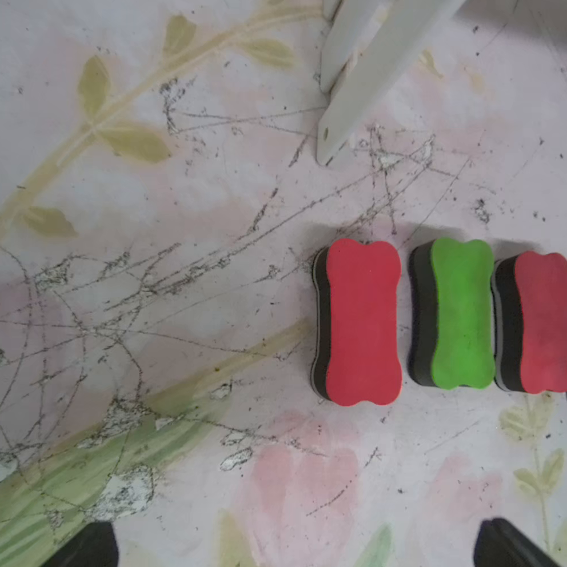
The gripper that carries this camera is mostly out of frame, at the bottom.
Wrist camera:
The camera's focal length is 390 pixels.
[INFO] the red eraser @ (x=358, y=270) left or right of hand: right
[INFO] TCP to the red eraser @ (x=358, y=270) along tool axis: 106 millimetres
[INFO] Vertical direction from the tool axis to the red eraser @ (x=358, y=270) in wrist view: up
